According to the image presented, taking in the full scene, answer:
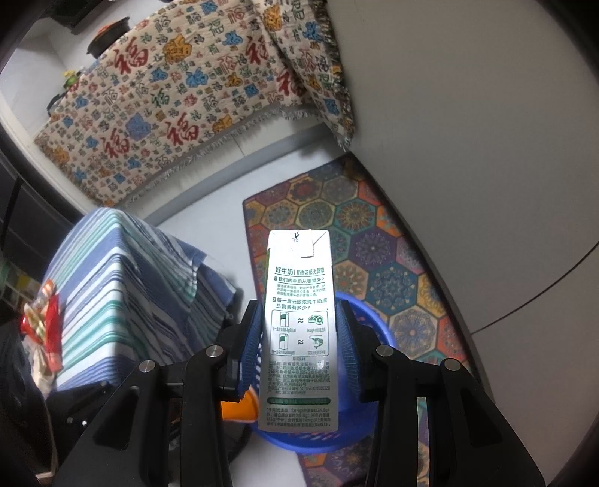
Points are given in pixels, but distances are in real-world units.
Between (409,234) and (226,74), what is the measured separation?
0.79m

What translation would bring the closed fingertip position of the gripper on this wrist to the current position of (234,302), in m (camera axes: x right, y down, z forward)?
(-0.192, 0.130, 0.564)

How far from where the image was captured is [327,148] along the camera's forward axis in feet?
3.08

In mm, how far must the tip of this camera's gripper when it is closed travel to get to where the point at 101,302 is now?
257

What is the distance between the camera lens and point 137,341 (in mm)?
215

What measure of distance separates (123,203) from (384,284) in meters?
1.11

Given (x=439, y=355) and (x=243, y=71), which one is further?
(x=243, y=71)

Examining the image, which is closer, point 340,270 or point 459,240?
point 459,240

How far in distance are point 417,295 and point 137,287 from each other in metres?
0.61

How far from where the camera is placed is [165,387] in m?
0.06

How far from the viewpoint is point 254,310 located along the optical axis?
107mm

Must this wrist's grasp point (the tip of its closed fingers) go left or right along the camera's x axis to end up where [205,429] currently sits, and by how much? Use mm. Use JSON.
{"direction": "left", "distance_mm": 25}

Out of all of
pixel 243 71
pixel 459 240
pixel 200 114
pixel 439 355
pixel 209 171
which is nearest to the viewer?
pixel 459 240

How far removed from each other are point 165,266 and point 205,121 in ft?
1.97

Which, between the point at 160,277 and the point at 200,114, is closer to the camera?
the point at 160,277

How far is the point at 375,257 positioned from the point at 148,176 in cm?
91.1

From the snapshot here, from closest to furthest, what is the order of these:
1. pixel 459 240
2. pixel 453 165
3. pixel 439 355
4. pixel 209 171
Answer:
pixel 453 165
pixel 459 240
pixel 439 355
pixel 209 171

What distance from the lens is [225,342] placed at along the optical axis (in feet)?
0.28

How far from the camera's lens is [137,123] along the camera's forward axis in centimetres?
59.5

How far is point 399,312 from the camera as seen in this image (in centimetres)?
53.1

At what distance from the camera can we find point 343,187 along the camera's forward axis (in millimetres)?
795

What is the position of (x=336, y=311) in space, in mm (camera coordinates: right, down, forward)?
(21, 32, 116)

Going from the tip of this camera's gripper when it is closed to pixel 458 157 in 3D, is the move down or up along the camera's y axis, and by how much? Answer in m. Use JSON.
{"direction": "up", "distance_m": 0.159}

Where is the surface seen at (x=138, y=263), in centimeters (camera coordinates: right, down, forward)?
(-23.5, 2.1, 28.8)

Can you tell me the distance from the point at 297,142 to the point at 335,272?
612 millimetres

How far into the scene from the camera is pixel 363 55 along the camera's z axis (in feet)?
0.99

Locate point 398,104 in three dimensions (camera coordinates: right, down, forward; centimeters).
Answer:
(17.5, -24.5, 30.9)
